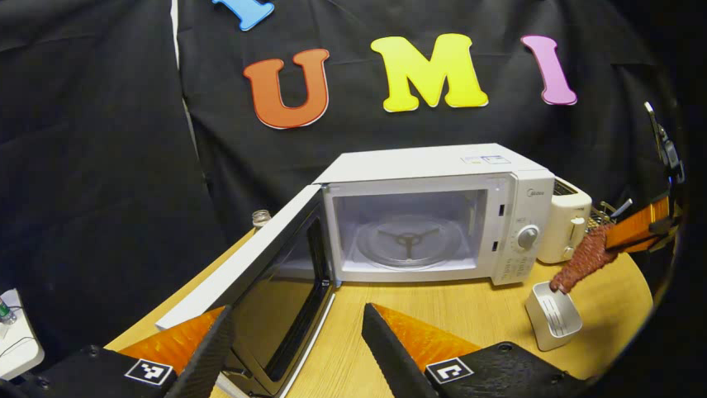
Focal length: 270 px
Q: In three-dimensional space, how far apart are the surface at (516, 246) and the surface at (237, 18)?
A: About 108.8 cm
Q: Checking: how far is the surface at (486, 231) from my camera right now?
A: About 40.0 cm
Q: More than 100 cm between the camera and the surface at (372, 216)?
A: No
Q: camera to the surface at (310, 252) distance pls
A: About 39.9 cm
